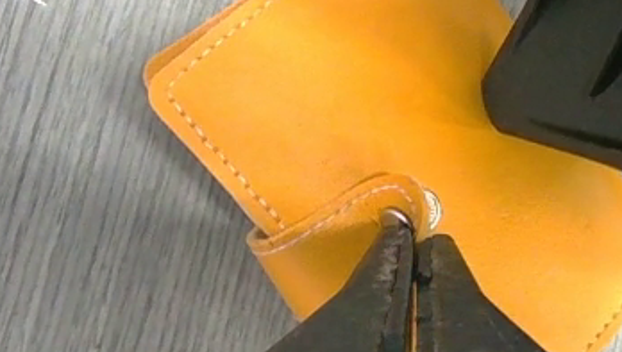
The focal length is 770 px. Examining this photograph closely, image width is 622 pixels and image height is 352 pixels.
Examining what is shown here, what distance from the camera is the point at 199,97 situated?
144mm

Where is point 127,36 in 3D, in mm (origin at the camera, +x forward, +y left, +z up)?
(167, 37, 29)

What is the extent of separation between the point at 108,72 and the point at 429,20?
67mm

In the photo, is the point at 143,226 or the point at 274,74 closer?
the point at 274,74

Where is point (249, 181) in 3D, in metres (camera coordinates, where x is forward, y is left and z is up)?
(0.146, 0.011, -0.001)

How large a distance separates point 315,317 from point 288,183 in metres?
0.051

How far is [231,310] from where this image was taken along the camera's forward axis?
0.171m

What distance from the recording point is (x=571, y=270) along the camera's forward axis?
0.160 m

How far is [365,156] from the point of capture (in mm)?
150

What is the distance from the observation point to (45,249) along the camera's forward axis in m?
0.164

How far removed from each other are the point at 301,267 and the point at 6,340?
0.061 m

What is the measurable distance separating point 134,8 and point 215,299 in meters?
0.064

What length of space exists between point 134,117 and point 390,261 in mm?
73

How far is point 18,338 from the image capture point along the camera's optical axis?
0.533 feet

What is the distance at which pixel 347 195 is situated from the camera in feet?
0.482

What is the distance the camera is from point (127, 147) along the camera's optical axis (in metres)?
0.167

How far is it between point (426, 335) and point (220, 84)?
6.9 cm

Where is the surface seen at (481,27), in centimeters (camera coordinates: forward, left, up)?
(15.9, -3.6, 3.1)

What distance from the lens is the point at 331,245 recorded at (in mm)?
146
